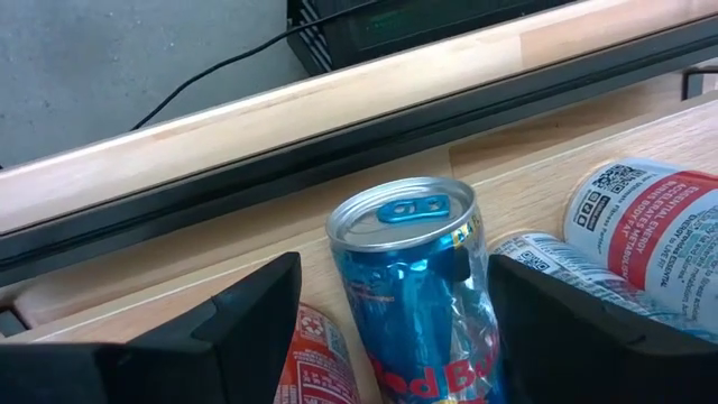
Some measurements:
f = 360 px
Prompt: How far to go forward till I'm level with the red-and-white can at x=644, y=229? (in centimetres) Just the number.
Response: 2.2

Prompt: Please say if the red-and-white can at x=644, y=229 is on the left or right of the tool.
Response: right

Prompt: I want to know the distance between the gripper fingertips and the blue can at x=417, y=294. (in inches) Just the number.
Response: 0.4

